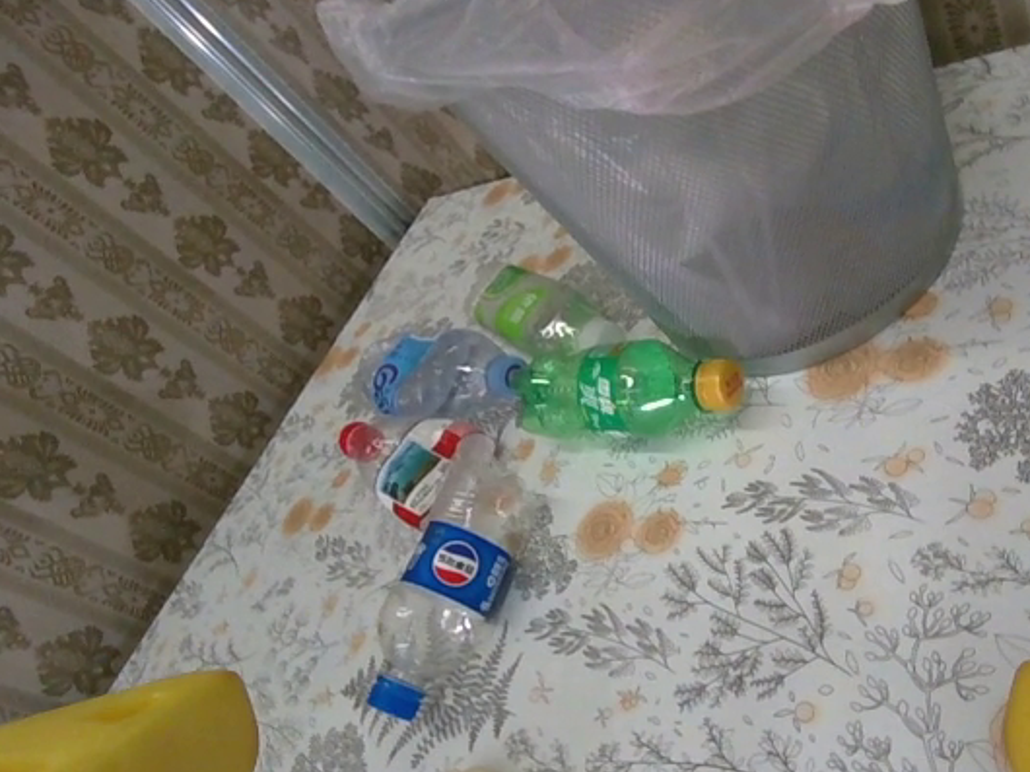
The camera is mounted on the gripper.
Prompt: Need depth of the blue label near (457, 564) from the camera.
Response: 456 mm

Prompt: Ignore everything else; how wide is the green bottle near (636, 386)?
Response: 54 mm

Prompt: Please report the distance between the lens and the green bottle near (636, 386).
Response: 451 mm

